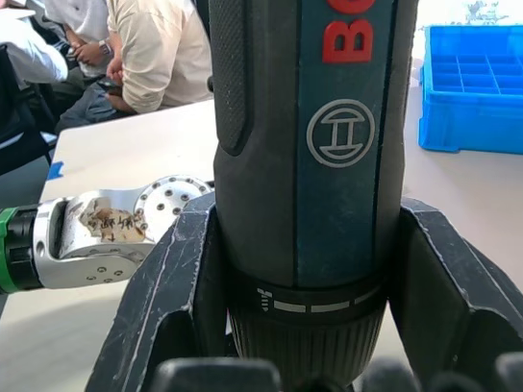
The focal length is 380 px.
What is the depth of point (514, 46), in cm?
58.4
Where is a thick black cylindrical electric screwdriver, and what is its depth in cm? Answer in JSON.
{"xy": [312, 8], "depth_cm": 5.5}
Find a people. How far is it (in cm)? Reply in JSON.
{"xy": [161, 62], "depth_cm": 98.7}
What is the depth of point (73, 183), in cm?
48.0
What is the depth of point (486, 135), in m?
0.43
